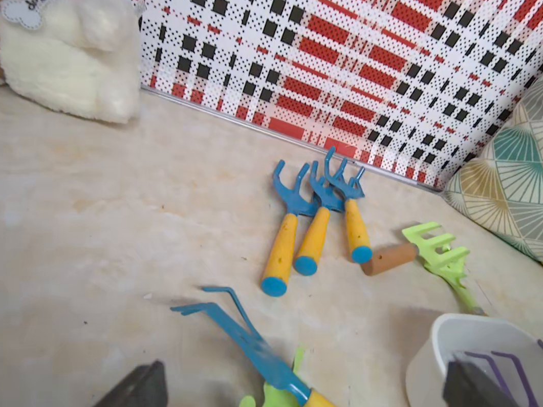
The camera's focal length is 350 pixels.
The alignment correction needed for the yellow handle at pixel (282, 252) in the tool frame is 0.021 meters to the left and 0.130 meters down.
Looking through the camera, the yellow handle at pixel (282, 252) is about 0.356 meters away.
